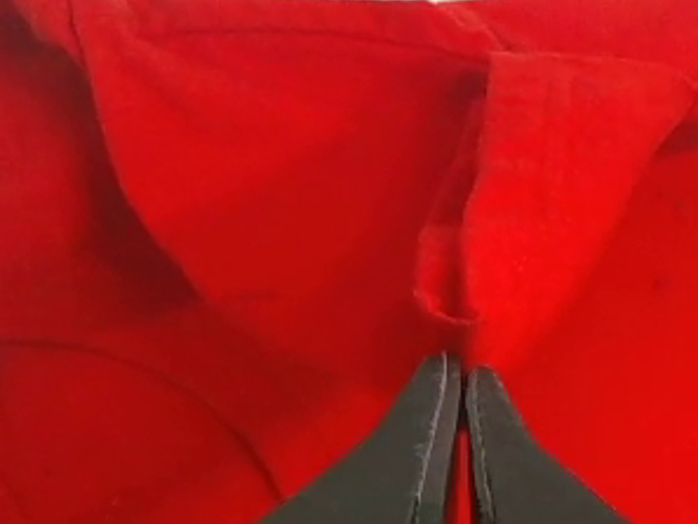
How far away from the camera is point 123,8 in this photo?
25.5 cm

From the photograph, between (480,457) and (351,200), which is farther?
(351,200)

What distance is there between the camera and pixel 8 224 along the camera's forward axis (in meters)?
0.238

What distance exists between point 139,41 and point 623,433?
7.74 inches

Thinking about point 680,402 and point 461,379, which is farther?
point 680,402

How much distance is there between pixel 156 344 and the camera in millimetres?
249

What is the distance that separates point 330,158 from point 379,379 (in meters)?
0.066

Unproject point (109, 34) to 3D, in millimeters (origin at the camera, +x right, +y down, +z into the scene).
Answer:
(-61, -59, 248)

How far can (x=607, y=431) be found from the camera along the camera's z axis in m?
0.303

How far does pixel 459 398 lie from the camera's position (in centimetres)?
12.7

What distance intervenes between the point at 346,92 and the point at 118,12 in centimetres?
6.8

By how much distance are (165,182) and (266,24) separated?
0.193 ft

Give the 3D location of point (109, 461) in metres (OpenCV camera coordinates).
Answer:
(-0.059, 0.050, 0.239)

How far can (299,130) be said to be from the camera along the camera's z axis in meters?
0.272

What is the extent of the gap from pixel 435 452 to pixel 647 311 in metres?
0.240

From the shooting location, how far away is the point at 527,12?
0.325 meters

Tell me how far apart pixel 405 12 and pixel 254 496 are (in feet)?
0.509

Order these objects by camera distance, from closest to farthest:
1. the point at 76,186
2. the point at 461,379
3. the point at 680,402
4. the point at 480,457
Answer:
1. the point at 480,457
2. the point at 461,379
3. the point at 76,186
4. the point at 680,402

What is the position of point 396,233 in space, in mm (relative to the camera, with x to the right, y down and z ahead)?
(14, -8, 272)

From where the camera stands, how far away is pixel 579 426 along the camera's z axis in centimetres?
29.9

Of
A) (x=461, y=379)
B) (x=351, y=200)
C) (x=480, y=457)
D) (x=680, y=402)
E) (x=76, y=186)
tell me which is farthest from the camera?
(x=680, y=402)

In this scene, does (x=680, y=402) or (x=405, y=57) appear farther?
(x=680, y=402)

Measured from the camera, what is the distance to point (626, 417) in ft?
1.010
